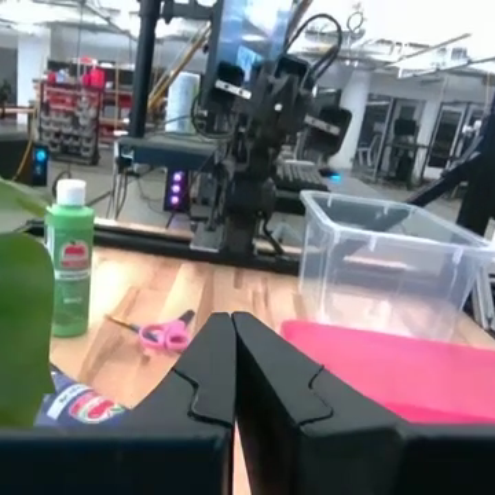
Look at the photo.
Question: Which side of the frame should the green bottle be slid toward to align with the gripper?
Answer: right

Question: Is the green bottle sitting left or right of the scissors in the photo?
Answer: left

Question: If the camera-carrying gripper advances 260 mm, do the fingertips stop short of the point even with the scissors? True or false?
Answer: true

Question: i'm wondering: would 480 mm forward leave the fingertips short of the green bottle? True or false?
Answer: false

